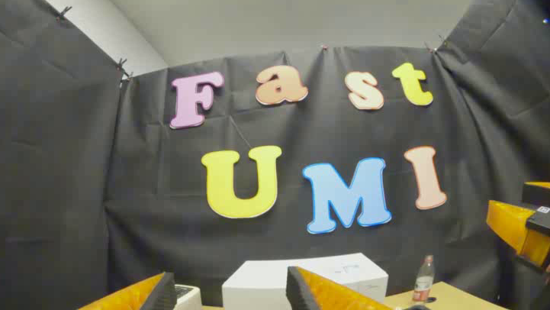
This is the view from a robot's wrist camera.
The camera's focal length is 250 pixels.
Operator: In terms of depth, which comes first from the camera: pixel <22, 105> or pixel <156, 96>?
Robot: Pixel <22, 105>.
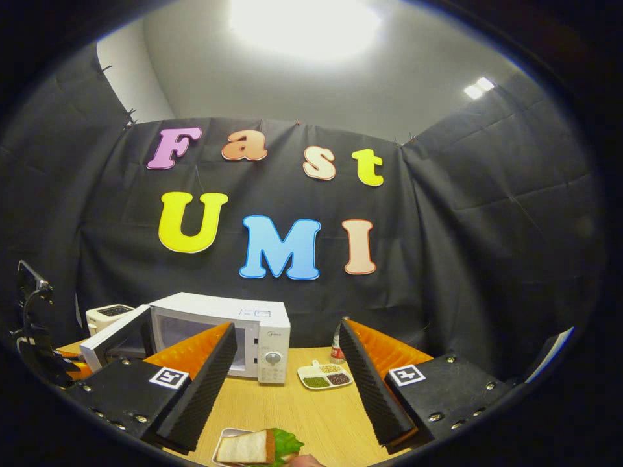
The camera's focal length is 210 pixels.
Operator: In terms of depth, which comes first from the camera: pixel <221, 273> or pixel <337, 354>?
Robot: Pixel <337, 354>.
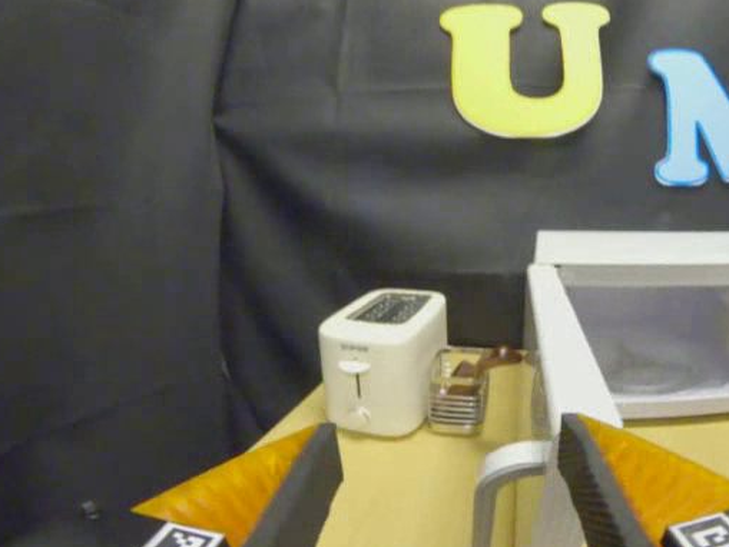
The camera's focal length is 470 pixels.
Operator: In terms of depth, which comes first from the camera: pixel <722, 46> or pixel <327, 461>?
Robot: Pixel <327, 461>.
